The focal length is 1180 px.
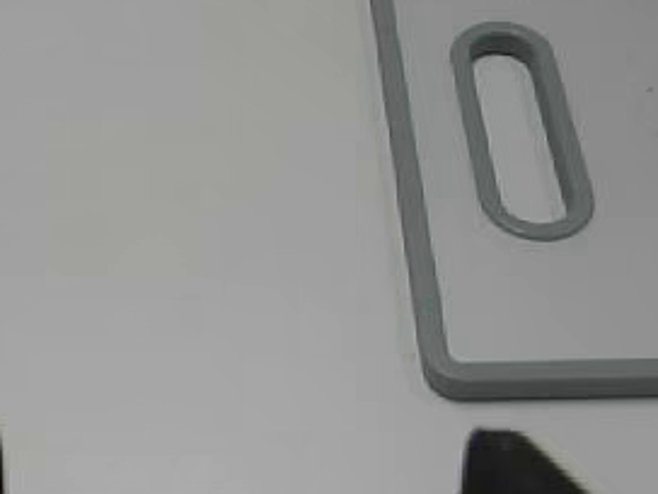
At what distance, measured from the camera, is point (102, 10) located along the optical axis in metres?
0.507

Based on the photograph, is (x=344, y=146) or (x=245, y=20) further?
(x=245, y=20)

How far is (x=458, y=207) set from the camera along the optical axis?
0.435 m

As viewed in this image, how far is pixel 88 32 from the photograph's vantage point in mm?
499

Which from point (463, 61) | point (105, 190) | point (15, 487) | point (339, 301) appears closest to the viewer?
point (15, 487)

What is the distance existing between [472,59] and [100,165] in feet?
0.513

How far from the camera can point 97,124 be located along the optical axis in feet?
1.525

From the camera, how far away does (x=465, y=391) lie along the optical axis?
0.392 metres

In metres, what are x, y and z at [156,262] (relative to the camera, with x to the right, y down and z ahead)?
(-0.062, 0.006, 0.423)

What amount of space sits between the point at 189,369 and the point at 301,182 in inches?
3.56

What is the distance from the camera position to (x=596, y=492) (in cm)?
37.3

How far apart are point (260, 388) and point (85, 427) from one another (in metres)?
0.058

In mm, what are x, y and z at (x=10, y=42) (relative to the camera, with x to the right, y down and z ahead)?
(-136, -87, 495)

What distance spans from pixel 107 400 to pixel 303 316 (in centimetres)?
7.3

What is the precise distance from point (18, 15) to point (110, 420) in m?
0.210

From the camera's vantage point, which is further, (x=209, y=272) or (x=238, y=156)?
(x=238, y=156)

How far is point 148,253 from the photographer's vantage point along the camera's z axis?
426 mm

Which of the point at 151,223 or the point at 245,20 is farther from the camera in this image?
the point at 245,20

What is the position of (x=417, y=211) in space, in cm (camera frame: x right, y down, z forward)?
(3.2, -1.3, 43.4)

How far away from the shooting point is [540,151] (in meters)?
0.456

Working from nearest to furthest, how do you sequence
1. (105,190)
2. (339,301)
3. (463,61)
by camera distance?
(339,301) < (105,190) < (463,61)

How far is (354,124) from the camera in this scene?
46.6 centimetres

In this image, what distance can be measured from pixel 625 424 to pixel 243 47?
0.710ft
